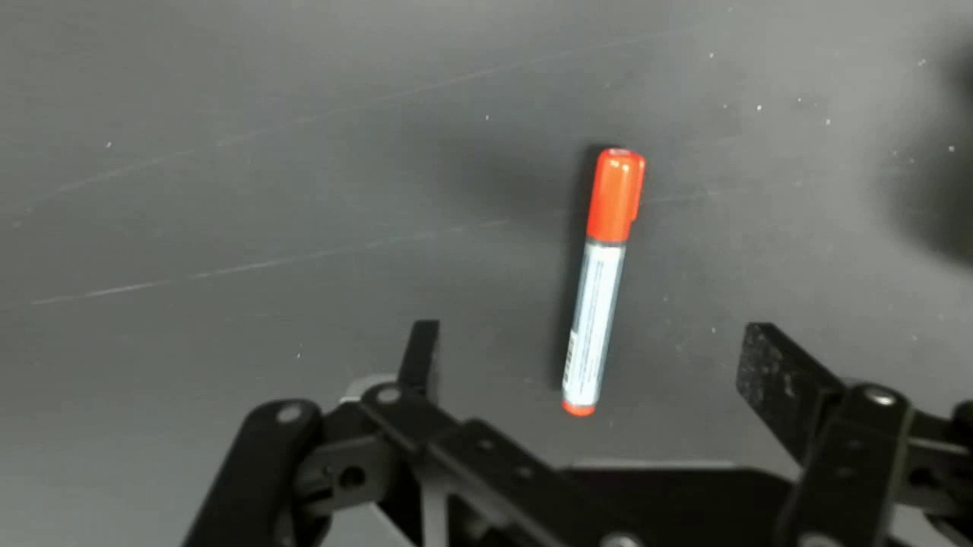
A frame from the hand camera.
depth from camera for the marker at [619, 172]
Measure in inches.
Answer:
I'd estimate 9.0 inches.
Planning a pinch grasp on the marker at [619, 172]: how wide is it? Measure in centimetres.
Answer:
I'd estimate 1.7 centimetres.
